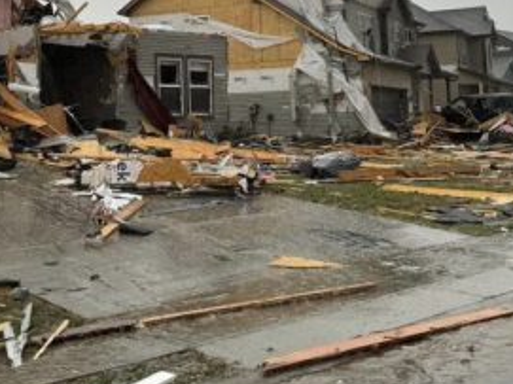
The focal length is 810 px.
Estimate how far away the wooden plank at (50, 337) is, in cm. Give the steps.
Opposite edges: (69, 319), (31, 360)
Physical size ≈ 36.8 cm
Size in the image = √((69 - 31)² + (360 - 319)²) = 56 px
Depth = focal length × physical size / size in the image = 810 × 36.8 / 56 = 532.3 cm
